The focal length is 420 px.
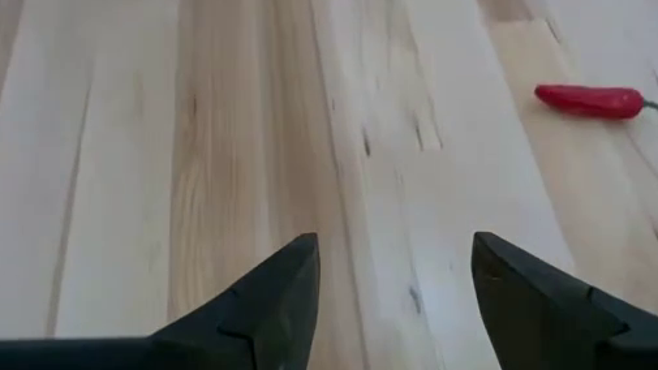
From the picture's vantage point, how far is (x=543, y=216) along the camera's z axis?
18.8 centimetres

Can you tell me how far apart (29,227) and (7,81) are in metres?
0.088

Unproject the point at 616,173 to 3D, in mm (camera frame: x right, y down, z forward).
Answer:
(141, -5, 195)

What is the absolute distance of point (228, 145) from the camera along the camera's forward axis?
0.209 metres

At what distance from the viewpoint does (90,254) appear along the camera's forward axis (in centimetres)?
18.8

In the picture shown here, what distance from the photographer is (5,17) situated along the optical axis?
0.249m

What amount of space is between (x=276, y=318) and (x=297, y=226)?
123mm

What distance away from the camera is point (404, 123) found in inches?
8.32

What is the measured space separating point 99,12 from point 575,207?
277 mm

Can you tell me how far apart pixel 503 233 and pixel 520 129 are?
58mm

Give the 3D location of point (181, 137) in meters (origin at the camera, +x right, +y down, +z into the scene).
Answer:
(-0.072, -0.023, 0.212)

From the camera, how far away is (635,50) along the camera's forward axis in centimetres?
22.7

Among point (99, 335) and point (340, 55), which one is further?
point (340, 55)

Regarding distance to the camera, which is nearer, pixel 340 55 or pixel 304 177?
pixel 304 177

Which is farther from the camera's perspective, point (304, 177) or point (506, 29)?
point (506, 29)

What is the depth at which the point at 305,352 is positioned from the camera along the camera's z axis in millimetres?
88

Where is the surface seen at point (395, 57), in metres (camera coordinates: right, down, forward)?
(0.037, -0.070, 0.229)

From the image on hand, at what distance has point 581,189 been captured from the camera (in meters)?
0.193

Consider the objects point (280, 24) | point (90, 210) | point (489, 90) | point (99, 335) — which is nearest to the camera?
point (99, 335)

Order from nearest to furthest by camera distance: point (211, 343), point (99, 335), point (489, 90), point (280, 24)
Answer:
point (211, 343) → point (99, 335) → point (489, 90) → point (280, 24)

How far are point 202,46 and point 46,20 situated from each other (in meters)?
0.093

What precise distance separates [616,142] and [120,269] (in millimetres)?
242

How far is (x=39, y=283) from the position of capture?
0.183 metres
